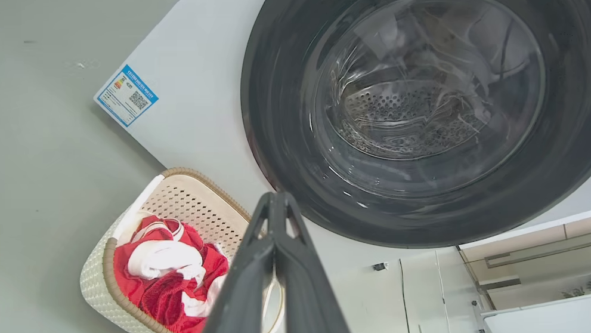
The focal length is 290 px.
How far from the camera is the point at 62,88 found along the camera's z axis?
1.658ft

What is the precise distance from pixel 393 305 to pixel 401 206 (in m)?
1.12

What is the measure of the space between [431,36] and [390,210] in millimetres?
278

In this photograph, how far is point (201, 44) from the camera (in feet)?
1.41

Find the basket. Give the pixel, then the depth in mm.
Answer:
[96,273], 332 mm

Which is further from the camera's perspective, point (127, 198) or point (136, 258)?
point (127, 198)

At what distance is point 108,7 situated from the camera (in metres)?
0.68

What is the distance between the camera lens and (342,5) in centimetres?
37.1

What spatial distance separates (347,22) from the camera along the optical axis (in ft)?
1.28

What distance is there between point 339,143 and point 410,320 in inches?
54.85

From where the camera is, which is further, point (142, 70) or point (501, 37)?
point (142, 70)

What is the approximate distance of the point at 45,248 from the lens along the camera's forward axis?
37.8cm

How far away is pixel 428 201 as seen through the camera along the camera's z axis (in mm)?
515

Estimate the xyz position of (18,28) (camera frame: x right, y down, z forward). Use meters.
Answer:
(-0.493, -0.250, 0.480)

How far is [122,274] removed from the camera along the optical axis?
39.8 cm

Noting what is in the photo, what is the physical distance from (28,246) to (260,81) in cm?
40.2

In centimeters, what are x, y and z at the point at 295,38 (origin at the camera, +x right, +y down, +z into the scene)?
(0.0, -16.5, 39.2)

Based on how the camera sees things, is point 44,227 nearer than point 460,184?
Yes
